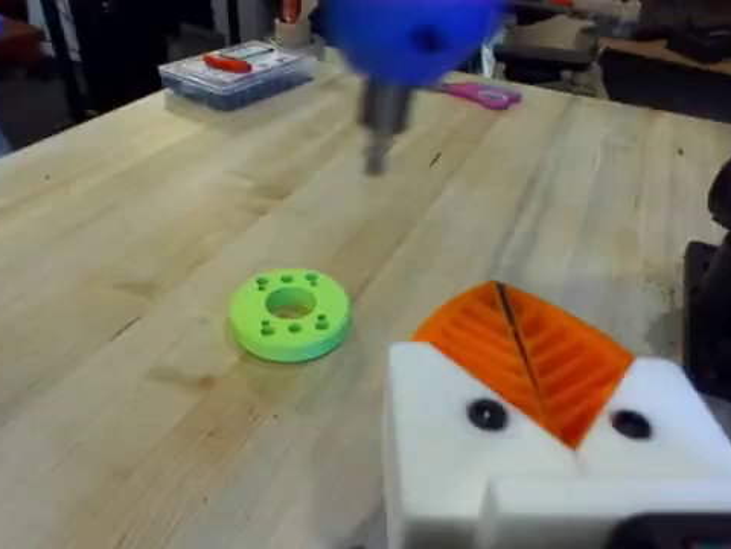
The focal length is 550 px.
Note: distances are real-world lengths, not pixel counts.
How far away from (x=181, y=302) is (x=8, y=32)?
4.326ft

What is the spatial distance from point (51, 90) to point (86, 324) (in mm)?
3251

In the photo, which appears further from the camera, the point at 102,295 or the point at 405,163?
the point at 405,163

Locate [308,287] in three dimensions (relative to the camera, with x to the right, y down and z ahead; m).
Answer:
(-0.044, 0.010, 0.432)

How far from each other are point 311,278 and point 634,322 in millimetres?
265

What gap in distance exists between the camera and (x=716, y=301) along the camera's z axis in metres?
0.410

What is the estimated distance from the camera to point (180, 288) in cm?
45.3

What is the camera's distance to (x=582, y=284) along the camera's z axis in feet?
1.607

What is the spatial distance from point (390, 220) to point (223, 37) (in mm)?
2765

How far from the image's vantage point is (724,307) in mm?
404

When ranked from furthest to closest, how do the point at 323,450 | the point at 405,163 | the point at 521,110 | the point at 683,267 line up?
the point at 521,110
the point at 405,163
the point at 683,267
the point at 323,450

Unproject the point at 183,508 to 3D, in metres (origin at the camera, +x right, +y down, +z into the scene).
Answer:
(-0.100, 0.128, 0.303)

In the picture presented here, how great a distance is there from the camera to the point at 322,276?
1.453 feet

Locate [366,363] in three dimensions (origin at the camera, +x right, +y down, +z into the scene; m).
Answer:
(0.001, 0.064, 0.398)

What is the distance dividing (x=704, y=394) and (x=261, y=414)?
0.310 m

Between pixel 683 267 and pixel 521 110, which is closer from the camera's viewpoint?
pixel 683 267

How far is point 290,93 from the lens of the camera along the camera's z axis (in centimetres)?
82.6

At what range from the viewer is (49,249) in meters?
0.488

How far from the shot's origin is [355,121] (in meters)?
0.754

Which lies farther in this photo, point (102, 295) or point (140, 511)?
point (102, 295)

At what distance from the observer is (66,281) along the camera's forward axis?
454mm

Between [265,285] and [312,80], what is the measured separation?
1.784 feet

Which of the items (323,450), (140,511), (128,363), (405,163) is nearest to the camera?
(140,511)
